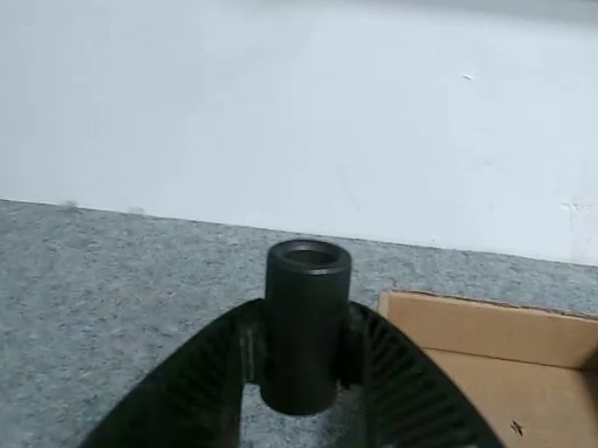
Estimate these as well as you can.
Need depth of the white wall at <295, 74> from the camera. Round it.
43 centimetres
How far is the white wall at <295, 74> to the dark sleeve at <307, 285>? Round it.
34 centimetres
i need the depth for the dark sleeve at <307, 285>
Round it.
12 centimetres
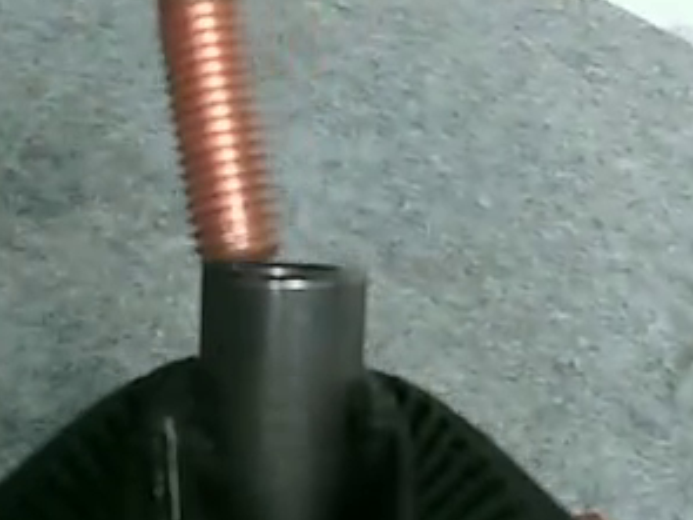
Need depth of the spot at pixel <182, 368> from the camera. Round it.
13 centimetres
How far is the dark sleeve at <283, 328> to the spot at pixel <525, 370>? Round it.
19 centimetres
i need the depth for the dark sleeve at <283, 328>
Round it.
11 centimetres
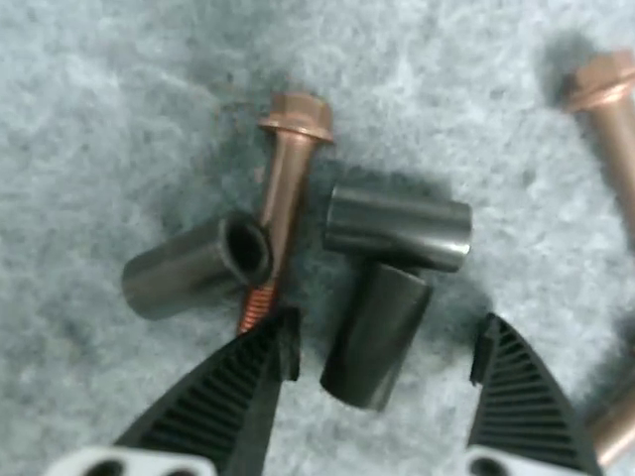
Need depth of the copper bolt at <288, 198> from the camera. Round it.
11 centimetres
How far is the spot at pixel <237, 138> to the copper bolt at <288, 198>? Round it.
2 centimetres
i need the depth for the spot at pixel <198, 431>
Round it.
8 centimetres
